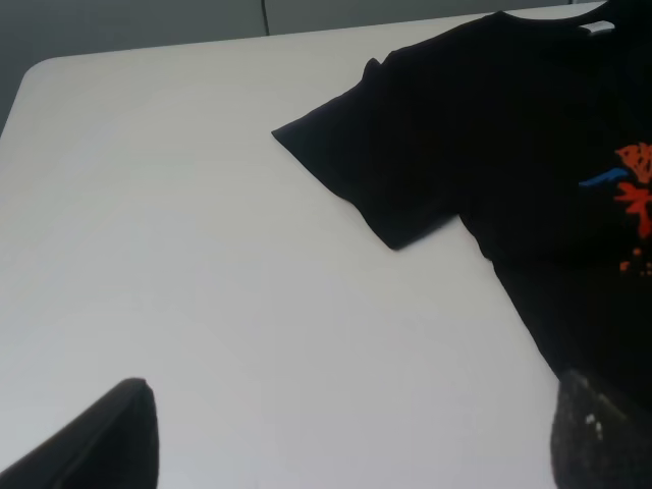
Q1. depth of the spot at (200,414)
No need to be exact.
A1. 16 in

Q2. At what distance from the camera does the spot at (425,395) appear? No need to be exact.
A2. 15 in

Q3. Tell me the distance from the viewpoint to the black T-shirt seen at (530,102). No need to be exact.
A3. 22 in

